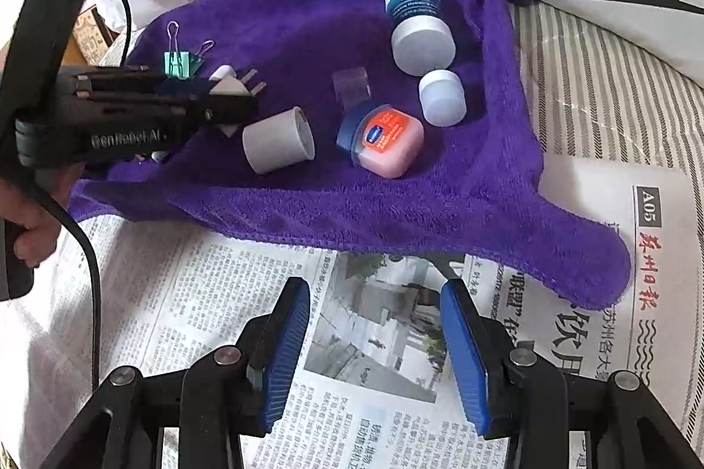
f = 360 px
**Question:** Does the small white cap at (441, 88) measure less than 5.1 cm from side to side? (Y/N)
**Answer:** Y

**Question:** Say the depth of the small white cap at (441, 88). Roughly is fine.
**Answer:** 17 cm

